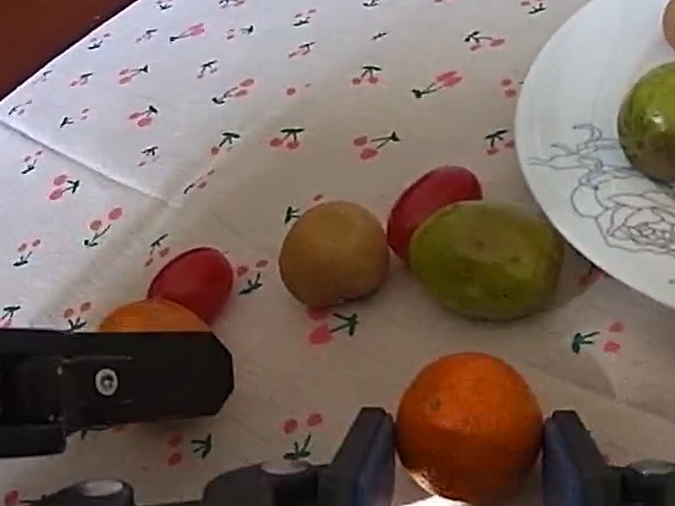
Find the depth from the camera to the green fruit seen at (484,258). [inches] Somewhere near 8 inches.
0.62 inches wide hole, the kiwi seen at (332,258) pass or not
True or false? False.
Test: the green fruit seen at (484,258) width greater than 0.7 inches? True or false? True.
